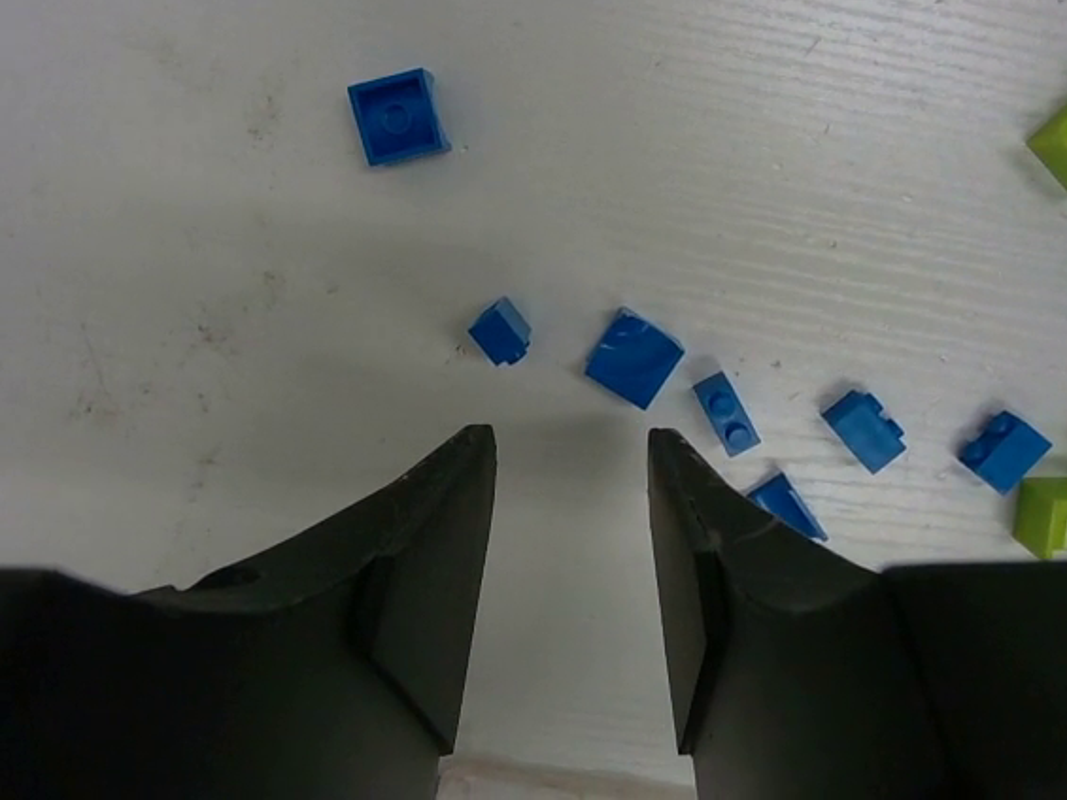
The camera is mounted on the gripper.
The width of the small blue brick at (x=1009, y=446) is 0.015 m.
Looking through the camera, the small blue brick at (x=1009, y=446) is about 0.164 m away.
